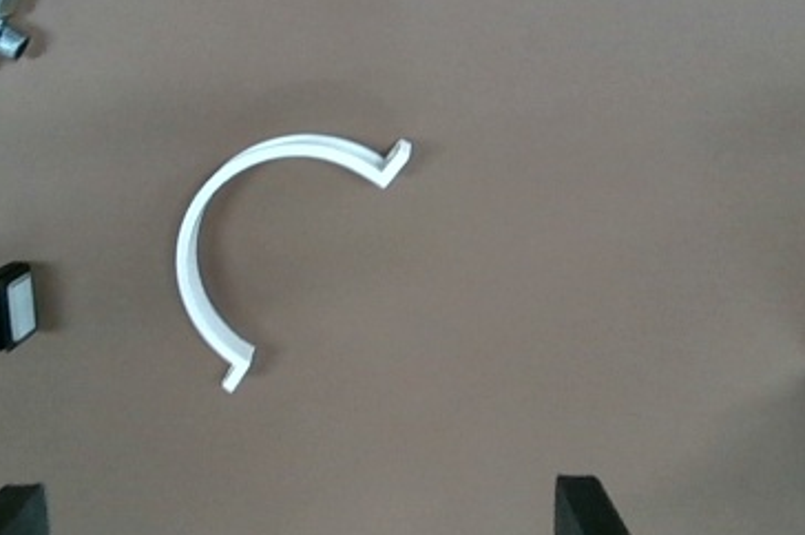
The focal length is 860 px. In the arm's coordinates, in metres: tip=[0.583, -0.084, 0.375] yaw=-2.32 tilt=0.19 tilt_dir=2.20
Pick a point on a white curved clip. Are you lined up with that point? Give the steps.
White curved clip: at (346, 153)
Where the gripper would land: (365, 109)
Error right in the image ≈ -0.011 m
Error up in the image ≈ -0.023 m
Image right, in the arm's axes = (cos(yaw), sin(yaw)) = (cos(-2.32), sin(-2.32)) = (-0.681, -0.732)
Image up, in the arm's axes = (-sin(yaw), cos(yaw)) = (0.732, -0.681)
Move = error right * image right + error up * image up = -0.011 * (-0.681, -0.732) + (-0.023) * (0.732, -0.681) = (-0.009, 0.024) m
New position = tip + move = (0.583, -0.084) + (-0.009, 0.024) = (0.574, -0.060) m
Distance to move = sqrt((-0.009)^2 + 0.024^2) = 0.026 m
Lined up (within 0.02 m)? 0.026 >= 0.02, so no
